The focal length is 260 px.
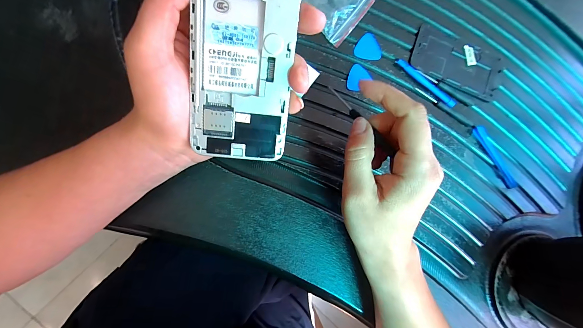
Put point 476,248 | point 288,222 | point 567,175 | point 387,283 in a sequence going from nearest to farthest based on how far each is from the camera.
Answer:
point 387,283 → point 288,222 → point 476,248 → point 567,175

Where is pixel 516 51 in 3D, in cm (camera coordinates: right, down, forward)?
(28.0, -14.0, 32.8)

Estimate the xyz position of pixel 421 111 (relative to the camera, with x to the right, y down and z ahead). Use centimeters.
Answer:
(8.5, -3.4, 17.3)

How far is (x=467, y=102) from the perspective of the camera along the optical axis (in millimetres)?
307

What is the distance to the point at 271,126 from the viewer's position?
0.571 ft

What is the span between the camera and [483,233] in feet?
0.97

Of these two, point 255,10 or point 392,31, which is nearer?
point 255,10

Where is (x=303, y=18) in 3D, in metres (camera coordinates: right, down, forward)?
(0.007, -0.087, 0.157)

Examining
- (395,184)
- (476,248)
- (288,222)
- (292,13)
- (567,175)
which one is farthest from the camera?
(567,175)

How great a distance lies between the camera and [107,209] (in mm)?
203

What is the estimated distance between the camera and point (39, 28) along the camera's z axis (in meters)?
0.25

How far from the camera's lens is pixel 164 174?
191mm

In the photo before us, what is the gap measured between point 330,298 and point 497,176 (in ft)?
0.79

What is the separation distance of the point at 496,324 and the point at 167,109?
15.52 inches

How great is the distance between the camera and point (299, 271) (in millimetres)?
262

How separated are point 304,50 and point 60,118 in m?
0.25

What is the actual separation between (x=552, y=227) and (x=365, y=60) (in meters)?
0.30

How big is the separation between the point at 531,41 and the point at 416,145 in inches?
12.82

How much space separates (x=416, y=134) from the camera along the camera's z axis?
6.71 inches

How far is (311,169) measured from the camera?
0.28 meters

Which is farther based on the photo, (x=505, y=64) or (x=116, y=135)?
(x=505, y=64)

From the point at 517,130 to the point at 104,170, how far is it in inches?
16.96

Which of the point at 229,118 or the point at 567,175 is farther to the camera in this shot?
the point at 567,175
